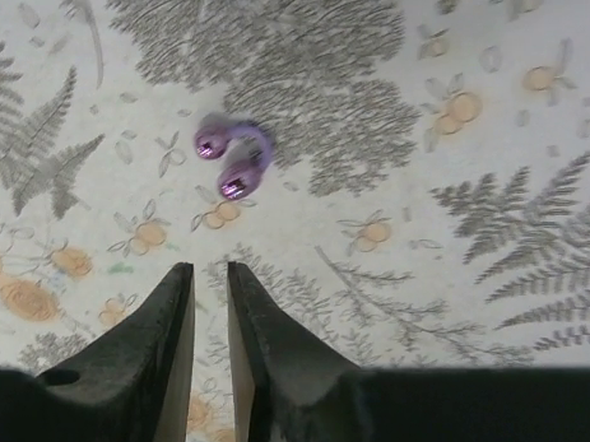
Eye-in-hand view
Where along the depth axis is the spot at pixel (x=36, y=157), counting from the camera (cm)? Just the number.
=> 21.1
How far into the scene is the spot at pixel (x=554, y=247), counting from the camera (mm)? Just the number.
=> 235
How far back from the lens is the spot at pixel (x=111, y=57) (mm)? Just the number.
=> 187
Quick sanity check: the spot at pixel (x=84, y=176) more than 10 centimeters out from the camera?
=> yes
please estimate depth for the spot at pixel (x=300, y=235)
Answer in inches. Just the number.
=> 9.2
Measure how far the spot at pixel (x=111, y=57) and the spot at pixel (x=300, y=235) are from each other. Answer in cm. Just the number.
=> 10.3
